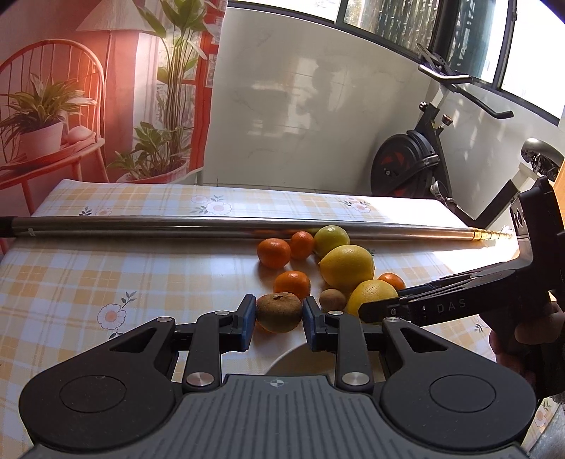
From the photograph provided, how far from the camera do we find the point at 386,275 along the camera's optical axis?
294 millimetres

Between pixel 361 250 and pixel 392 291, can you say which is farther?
pixel 361 250

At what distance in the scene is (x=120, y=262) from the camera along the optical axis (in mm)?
265

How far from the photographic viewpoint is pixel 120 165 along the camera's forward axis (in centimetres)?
77.5

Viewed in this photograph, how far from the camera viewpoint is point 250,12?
90.1 cm

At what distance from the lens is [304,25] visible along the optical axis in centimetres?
98.7

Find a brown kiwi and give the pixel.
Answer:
[279,312]

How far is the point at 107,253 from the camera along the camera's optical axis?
0.271 meters

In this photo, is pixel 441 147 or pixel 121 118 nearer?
pixel 121 118

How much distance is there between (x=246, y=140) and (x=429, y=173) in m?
0.939

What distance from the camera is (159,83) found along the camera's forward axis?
0.730 meters

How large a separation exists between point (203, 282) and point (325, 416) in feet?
0.801

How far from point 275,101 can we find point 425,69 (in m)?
0.757

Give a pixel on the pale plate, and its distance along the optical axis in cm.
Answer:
(293,360), 19.5 cm

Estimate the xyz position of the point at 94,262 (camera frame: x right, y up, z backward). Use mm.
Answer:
(-214, -29, -254)

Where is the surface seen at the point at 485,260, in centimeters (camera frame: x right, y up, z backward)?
(44.0, -4.6, -43.2)

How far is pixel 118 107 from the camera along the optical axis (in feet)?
2.121

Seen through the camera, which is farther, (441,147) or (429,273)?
(441,147)

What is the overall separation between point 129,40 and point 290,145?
1.025 metres
